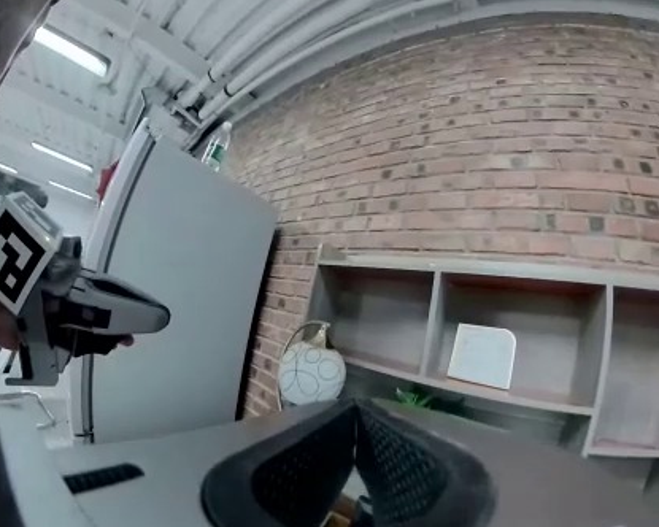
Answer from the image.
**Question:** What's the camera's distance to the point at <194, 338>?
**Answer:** 684 mm.

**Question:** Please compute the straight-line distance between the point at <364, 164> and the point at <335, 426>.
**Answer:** 874 mm.

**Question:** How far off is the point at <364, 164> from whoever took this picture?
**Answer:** 838 mm.

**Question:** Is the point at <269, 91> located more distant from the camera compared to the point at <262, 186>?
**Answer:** Yes.

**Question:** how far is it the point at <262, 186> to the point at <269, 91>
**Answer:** 1111 mm.

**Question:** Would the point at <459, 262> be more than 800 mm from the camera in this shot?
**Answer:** No.

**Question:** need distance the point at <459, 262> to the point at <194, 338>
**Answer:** 797 mm.

